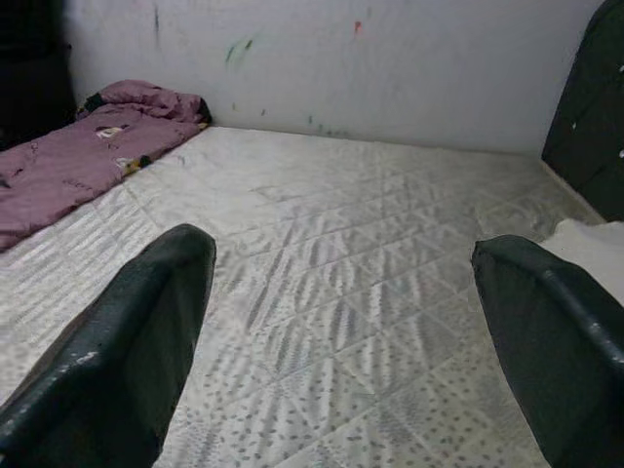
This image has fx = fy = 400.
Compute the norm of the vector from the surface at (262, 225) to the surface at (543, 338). 83.3 cm
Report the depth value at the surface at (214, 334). 60.2 cm
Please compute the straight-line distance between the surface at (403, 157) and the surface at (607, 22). 63.7 cm
